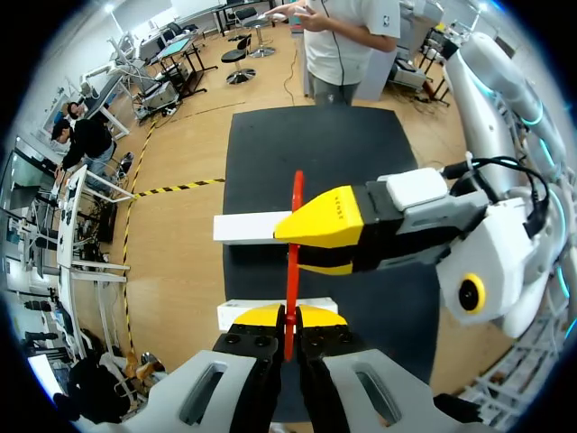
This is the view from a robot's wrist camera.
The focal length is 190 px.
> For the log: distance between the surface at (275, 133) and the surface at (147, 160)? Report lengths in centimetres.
Approximately 184.1 cm
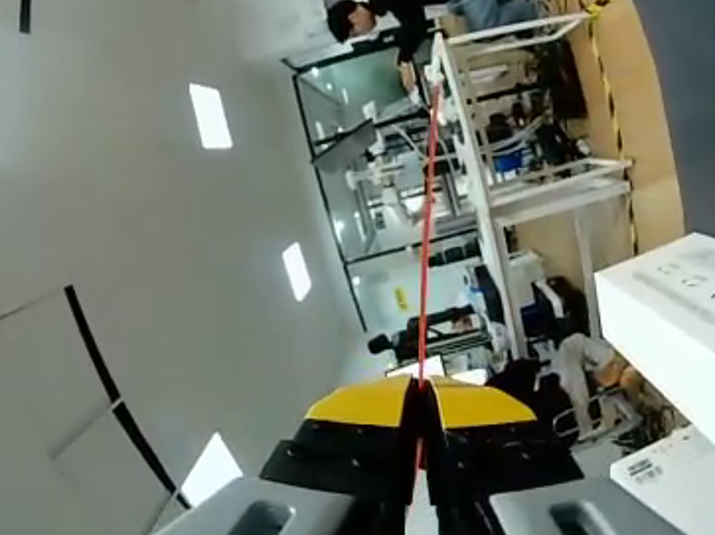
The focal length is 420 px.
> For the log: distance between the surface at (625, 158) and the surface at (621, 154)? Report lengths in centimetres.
Approximately 3.9 cm
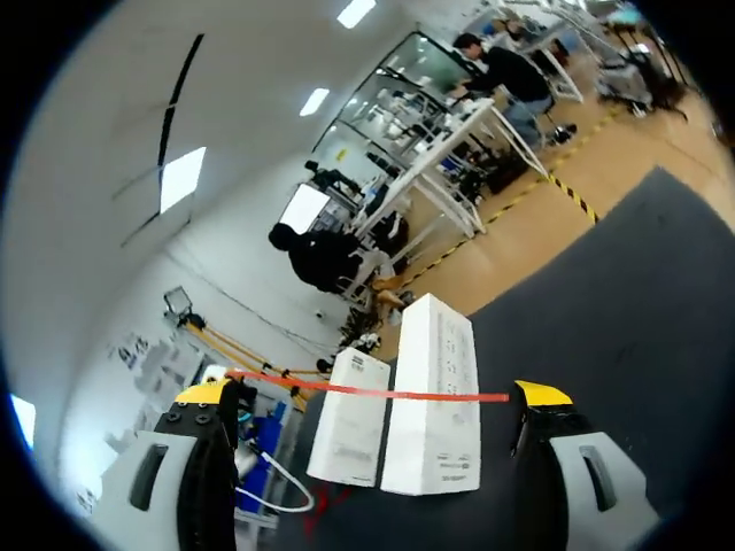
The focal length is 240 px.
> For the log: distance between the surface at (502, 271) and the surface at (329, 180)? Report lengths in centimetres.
Approximately 258.4 cm
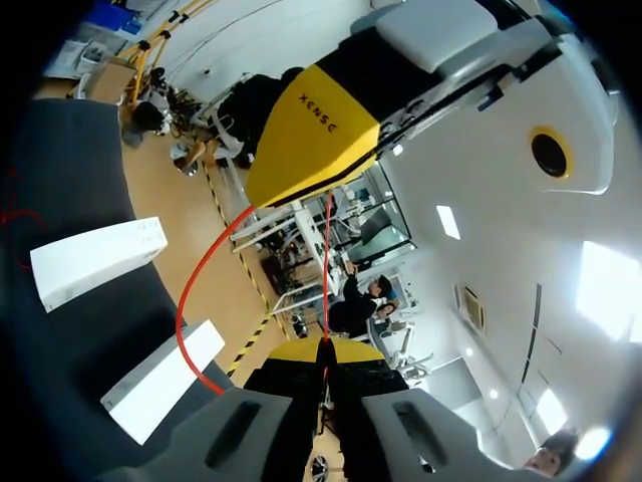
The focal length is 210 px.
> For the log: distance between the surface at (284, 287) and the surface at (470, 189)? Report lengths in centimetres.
Approximately 263.8 cm
